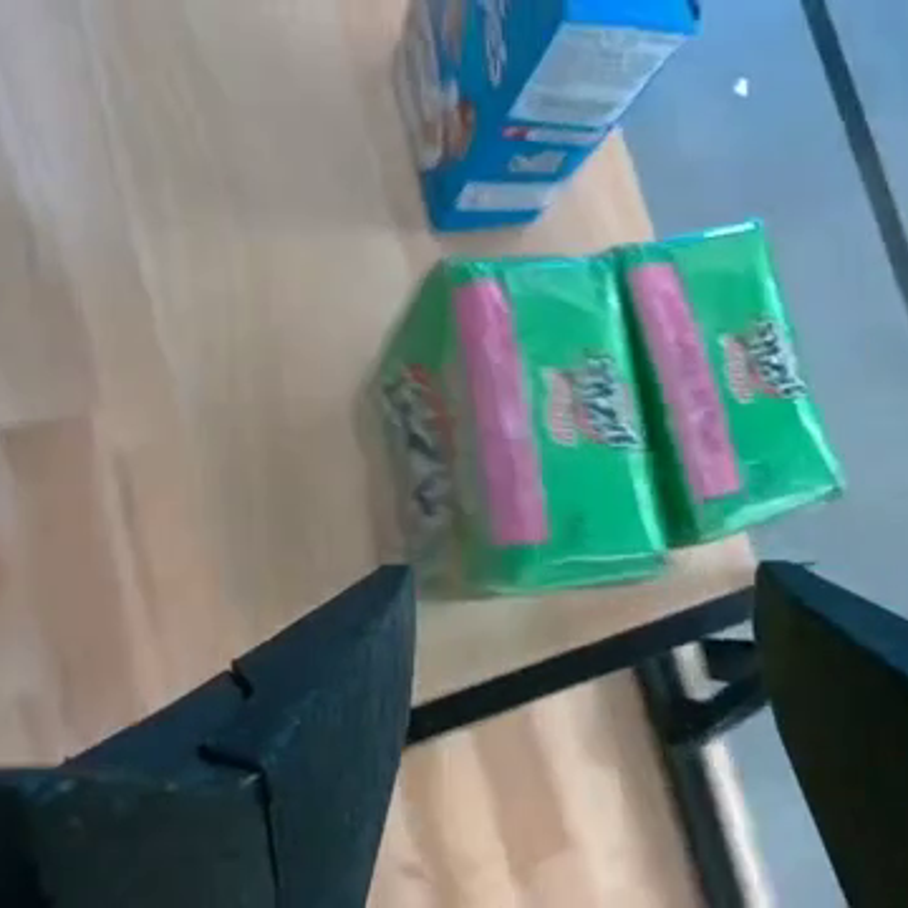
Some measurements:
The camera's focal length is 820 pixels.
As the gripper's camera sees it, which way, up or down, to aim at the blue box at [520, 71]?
Up

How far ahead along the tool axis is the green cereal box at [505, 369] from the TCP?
Approximately 6.7 centimetres

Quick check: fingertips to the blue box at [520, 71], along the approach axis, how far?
Approximately 14.5 centimetres

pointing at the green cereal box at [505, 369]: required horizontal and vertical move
Left 1.3 centimetres and up 1.3 centimetres

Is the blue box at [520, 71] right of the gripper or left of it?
Left

